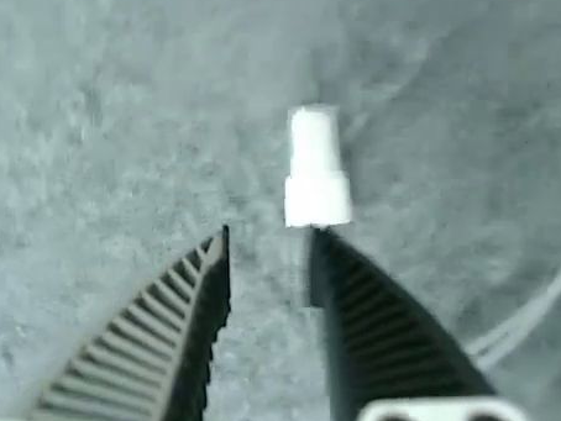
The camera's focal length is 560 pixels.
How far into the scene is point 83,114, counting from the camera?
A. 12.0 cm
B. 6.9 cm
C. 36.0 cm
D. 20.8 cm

D

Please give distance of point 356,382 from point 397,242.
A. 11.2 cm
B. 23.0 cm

A

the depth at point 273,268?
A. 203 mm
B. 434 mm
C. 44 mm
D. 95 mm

A

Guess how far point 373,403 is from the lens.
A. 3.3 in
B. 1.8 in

A

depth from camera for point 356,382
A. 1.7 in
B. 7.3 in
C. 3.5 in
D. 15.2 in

C

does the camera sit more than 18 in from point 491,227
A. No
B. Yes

A

